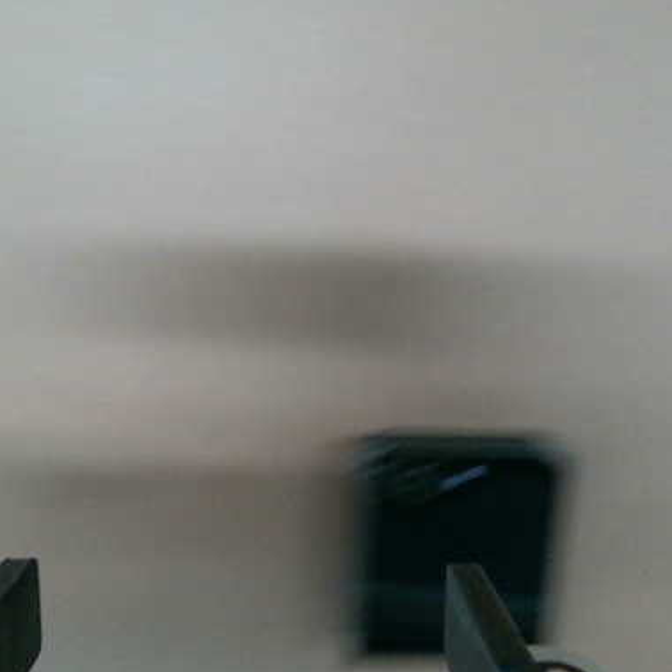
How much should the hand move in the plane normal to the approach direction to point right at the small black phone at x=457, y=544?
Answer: Right by 0.067 m / down by 0.021 m.
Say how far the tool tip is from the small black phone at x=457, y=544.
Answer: 0.097 m.
